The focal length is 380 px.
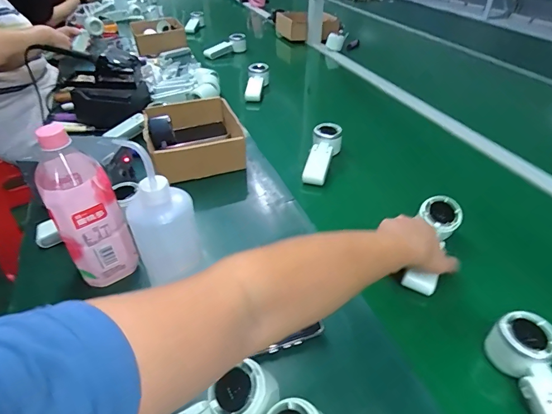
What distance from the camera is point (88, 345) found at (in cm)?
20.0

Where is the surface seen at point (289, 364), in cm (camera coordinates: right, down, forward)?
(1.5, 18.0, 43.1)

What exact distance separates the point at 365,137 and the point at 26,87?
1063 millimetres

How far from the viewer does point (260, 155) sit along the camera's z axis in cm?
73.4

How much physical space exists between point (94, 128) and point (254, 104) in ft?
1.282

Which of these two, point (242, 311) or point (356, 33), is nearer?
point (242, 311)

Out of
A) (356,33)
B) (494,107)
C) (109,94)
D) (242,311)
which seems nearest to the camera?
(242,311)

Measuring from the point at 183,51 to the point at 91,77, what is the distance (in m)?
0.480

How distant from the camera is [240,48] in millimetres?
1295

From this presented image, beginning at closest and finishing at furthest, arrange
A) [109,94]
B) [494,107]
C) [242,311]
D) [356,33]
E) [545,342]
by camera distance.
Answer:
[242,311] → [545,342] → [109,94] → [494,107] → [356,33]

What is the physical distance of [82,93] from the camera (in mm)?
839

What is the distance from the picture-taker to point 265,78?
3.427 feet

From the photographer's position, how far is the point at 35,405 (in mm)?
173

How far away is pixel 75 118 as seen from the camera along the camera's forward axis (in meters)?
0.903

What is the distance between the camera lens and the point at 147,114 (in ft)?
2.577

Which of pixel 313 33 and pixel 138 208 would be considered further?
pixel 313 33

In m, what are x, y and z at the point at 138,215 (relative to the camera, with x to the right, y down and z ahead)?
(-0.151, 0.009, 0.415)

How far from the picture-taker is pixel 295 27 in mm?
1341

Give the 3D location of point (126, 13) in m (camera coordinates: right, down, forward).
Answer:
(-0.638, -0.827, 1.609)

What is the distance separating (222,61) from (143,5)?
64.7cm

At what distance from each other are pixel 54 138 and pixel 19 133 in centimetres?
97.8

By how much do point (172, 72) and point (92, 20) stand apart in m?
0.395

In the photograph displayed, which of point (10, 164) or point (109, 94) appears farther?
point (10, 164)
